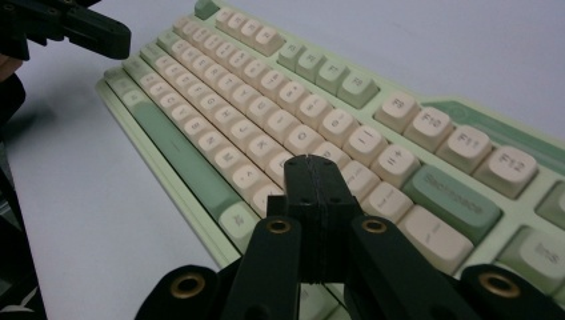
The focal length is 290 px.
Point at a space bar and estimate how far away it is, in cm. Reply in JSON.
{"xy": [215, 192], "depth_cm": 15.8}
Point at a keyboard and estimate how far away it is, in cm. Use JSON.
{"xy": [232, 98], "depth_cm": 19.6}
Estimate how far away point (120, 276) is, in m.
0.171
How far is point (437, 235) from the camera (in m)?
0.119
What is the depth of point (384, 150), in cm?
14.3
